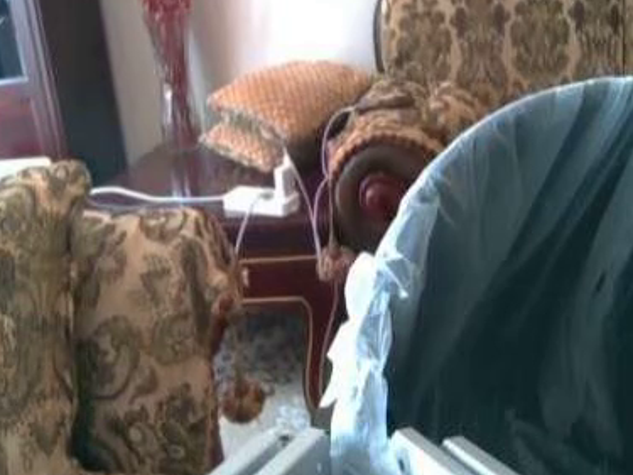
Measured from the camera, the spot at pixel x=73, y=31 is 6.7 ft away.
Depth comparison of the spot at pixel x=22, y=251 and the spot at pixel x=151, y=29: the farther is the spot at pixel x=151, y=29.
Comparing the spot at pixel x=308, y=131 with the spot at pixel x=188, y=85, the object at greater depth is the spot at pixel x=188, y=85.
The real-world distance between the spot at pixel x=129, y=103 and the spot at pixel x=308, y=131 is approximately 3.4 ft.
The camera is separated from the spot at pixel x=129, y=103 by 7.5 ft.
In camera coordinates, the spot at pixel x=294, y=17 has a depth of 6.9 ft.
